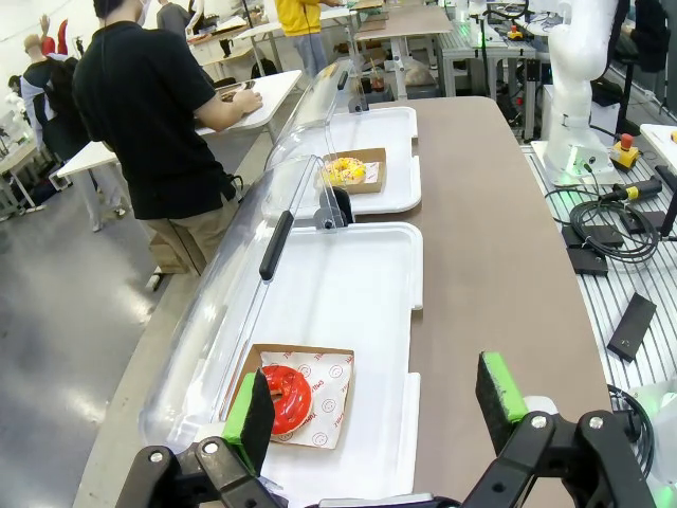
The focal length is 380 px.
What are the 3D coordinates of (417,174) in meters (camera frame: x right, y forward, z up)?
(0.173, 0.738, 0.175)

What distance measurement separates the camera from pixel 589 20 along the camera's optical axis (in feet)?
2.378

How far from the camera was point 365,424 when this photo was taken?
41.2 centimetres

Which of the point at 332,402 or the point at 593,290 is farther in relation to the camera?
the point at 593,290

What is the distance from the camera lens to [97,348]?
1663mm

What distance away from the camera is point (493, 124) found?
909 mm

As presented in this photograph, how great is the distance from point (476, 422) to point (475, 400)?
29 millimetres

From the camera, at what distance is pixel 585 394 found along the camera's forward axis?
1.310ft

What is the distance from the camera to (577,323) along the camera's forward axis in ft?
1.560

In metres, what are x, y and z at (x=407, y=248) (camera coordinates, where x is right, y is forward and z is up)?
(0.125, 0.612, 0.023)

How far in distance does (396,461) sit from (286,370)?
0.168 meters

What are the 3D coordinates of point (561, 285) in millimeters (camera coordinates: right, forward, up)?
(361, 526, -36)

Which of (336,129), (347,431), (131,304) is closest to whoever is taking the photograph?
(347,431)

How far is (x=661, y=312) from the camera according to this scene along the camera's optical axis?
0.611m

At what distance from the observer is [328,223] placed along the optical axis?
0.656 metres

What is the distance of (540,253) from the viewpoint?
0.578 meters

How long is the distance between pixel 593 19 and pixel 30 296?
10.389 ft

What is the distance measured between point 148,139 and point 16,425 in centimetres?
166.4

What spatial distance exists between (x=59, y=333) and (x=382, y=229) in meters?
2.013

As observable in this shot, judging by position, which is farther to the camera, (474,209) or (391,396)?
(474,209)

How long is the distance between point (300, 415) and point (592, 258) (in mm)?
744

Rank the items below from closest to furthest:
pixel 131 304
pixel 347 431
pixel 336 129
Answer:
1. pixel 347 431
2. pixel 336 129
3. pixel 131 304

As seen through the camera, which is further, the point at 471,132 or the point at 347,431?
the point at 471,132
